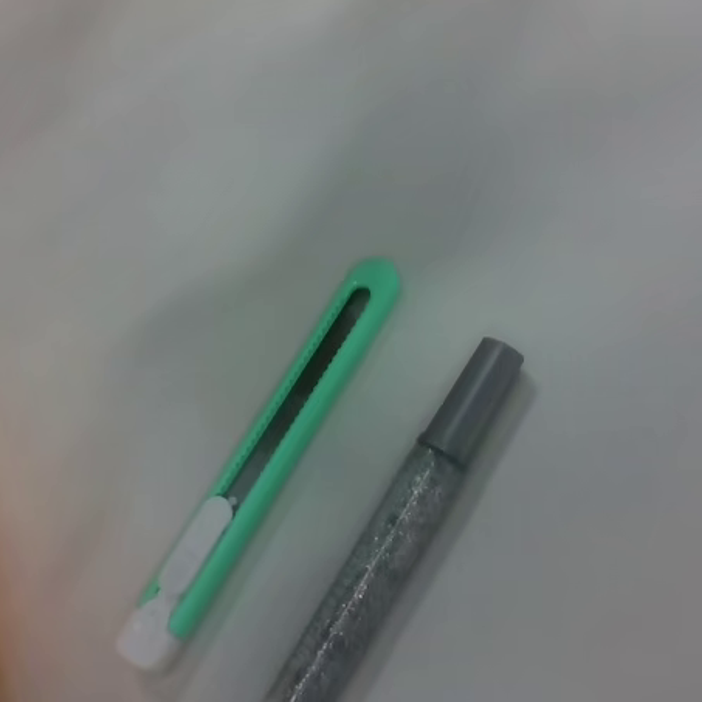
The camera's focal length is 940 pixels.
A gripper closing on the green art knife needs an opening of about 0.6 in.
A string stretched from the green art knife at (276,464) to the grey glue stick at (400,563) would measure 1.7 in.
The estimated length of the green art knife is 5.1 in.
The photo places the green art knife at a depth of 10.1 in.
